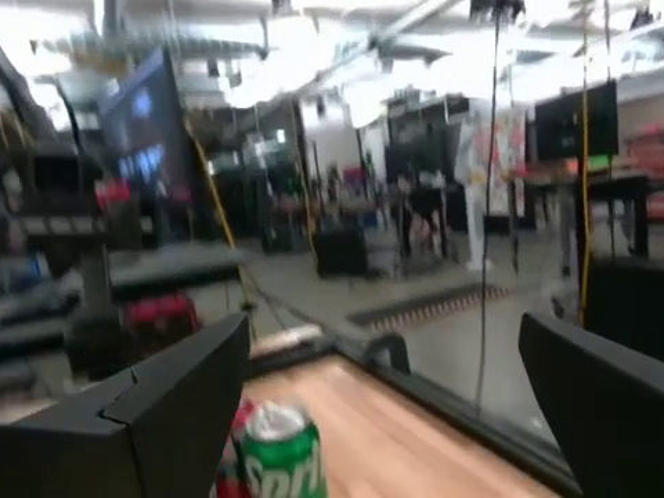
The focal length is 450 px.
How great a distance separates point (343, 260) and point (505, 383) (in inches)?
122.01

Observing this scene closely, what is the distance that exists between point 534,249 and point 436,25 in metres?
2.726

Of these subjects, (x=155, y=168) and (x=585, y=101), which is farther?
(x=585, y=101)

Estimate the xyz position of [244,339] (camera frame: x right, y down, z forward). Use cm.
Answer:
(-2.0, 2.1, 10.5)

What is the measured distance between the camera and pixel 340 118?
5.373 m

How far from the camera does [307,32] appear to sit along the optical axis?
182.35 inches

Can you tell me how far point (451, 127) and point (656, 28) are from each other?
205.9 centimetres

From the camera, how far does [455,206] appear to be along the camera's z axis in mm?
5274

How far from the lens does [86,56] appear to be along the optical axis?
3.854 m

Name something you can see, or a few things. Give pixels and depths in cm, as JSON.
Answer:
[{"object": "green can", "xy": [280, 450], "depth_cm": 34.5}]

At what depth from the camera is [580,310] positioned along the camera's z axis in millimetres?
2269

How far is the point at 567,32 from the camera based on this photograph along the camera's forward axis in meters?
4.092

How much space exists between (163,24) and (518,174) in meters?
3.532

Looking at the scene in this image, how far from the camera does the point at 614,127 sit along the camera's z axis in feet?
8.306

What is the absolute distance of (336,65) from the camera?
517.9cm

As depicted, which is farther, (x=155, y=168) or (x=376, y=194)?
(x=376, y=194)

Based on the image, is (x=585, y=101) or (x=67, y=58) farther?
(x=67, y=58)

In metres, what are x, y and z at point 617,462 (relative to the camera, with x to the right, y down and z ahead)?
(0.048, 0.036, 0.073)
